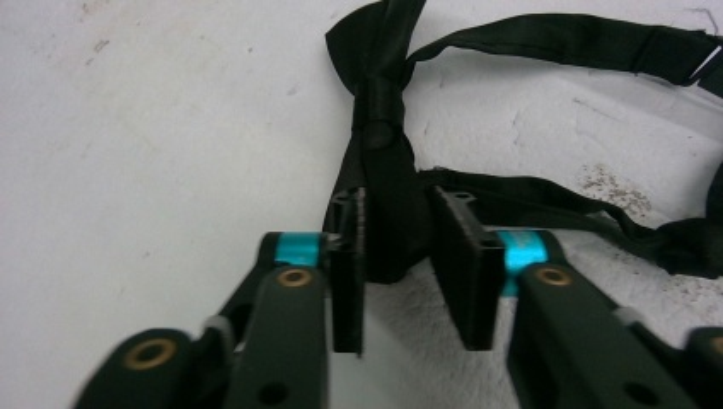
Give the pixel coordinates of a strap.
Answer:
<578, 40>
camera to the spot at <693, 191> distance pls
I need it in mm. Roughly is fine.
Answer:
102mm
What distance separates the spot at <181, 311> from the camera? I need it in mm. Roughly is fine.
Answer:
124mm
